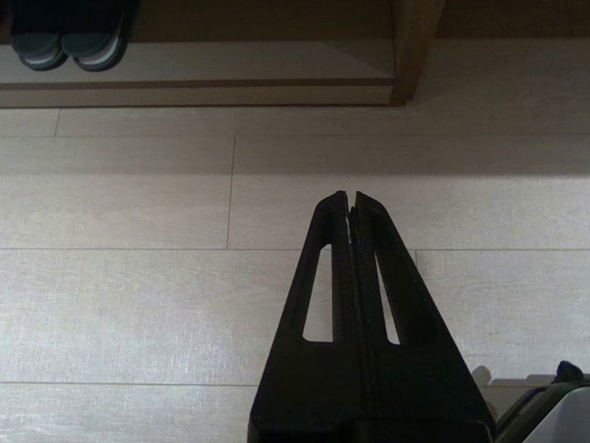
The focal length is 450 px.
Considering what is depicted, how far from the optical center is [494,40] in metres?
0.784

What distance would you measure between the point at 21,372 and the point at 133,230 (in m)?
0.257

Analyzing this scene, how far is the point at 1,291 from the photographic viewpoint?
0.698 meters

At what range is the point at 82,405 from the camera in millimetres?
639

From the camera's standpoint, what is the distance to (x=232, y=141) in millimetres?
756

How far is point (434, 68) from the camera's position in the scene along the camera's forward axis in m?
0.772

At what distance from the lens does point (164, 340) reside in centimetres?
66.0

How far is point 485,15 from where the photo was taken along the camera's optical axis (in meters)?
0.801

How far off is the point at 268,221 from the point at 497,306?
367 mm

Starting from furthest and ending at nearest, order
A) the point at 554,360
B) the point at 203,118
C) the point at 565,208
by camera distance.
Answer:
the point at 203,118 → the point at 565,208 → the point at 554,360

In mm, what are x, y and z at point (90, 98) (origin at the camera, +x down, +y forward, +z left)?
(-204, 759, 339)

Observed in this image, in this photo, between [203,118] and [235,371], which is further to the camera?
[203,118]

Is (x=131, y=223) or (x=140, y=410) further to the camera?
(x=131, y=223)

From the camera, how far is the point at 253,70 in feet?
2.320

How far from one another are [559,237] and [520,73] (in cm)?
29.5

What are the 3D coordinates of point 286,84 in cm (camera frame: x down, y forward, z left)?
(-21.5, 71.1, 1.3)

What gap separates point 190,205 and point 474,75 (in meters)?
0.528
